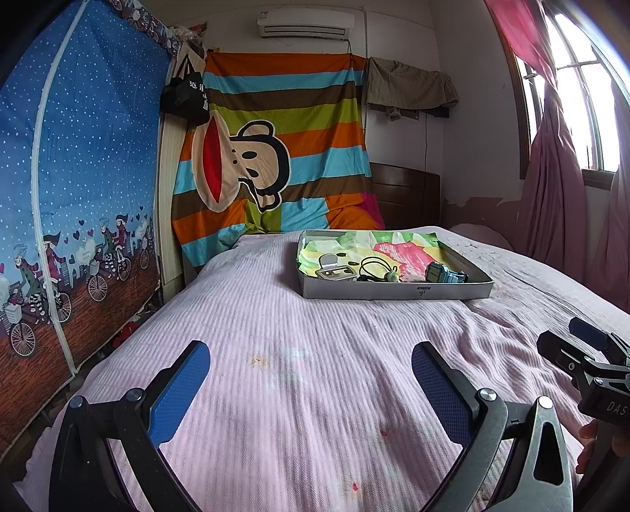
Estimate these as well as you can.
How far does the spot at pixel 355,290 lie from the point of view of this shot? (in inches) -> Around 13.3 in.
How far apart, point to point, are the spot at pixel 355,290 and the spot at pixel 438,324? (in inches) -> Roughly 5.0 in in a straight line.
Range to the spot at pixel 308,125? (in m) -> 1.500 m.
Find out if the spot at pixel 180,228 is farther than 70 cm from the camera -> Yes.
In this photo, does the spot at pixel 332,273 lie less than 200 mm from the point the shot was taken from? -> No.
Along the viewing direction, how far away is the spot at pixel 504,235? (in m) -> Depth: 1.071 m.
